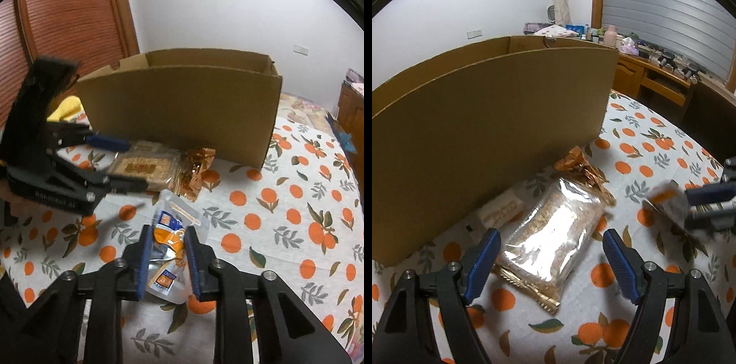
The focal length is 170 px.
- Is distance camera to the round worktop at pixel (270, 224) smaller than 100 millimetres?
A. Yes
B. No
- B
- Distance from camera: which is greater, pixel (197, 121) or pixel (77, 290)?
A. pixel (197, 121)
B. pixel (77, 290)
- A
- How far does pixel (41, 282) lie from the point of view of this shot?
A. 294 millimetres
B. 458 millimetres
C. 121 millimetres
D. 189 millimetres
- C
